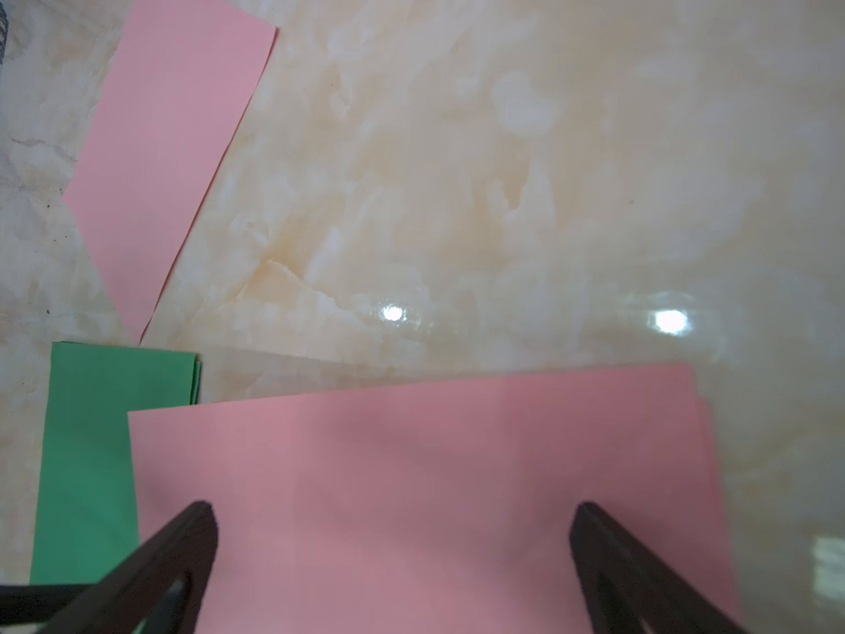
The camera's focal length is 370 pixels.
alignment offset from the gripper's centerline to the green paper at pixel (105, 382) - left: 0.188 m and down: 0.054 m
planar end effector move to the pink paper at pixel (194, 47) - left: 0.125 m and up: 0.125 m
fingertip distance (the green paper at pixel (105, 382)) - 0.236 m
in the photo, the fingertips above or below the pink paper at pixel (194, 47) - below
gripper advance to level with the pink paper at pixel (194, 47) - 0.208 m
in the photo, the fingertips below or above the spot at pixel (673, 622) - above
